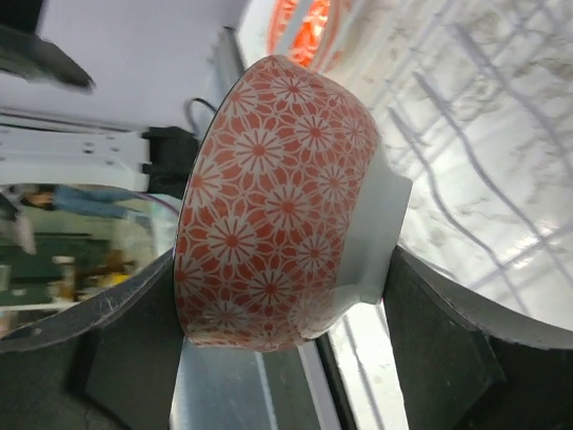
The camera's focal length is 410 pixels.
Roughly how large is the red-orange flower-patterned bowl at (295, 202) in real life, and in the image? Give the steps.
Real size ≈ 9.2 cm
Opposite edges: (252, 349), (331, 81)
Apparent size = √((331 - 252)² + (349 - 81)²) = 279 px
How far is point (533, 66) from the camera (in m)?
0.251
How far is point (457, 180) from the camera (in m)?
0.294
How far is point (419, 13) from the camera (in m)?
0.335
